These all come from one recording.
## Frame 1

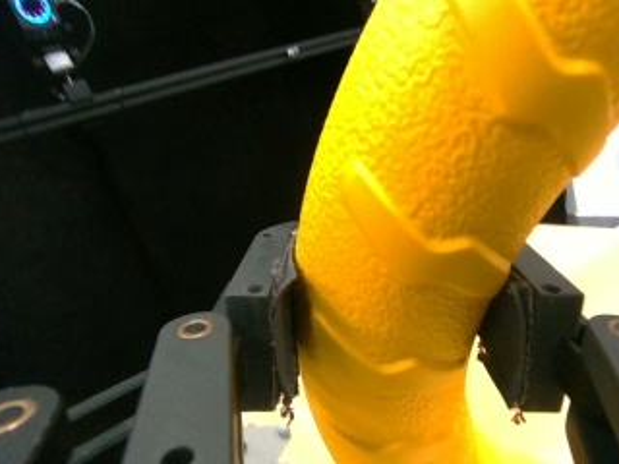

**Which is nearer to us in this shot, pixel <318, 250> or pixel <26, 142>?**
Pixel <318, 250>.

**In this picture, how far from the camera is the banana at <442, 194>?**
0.065 metres.

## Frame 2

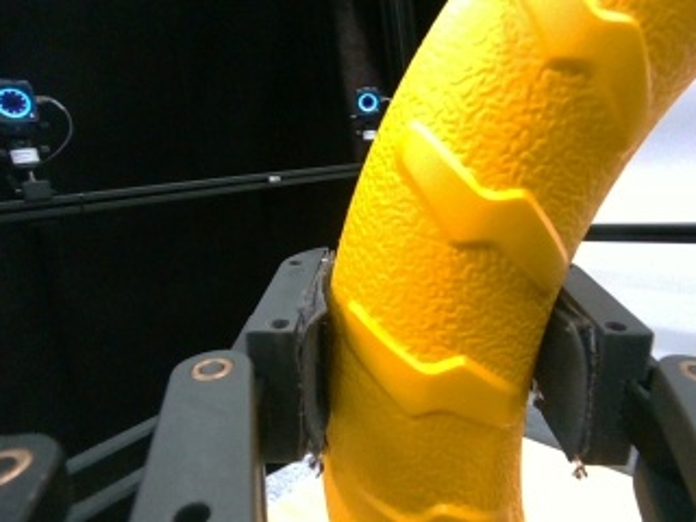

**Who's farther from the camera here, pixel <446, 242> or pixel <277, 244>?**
Pixel <277, 244>.

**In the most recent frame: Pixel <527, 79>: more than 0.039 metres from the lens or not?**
Yes.

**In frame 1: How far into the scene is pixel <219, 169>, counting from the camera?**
1.153 metres.

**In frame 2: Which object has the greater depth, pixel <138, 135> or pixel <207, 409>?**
Pixel <138, 135>.

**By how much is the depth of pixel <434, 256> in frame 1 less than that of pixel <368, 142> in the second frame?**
1.389 metres.

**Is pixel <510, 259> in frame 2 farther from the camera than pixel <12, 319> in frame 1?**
No.

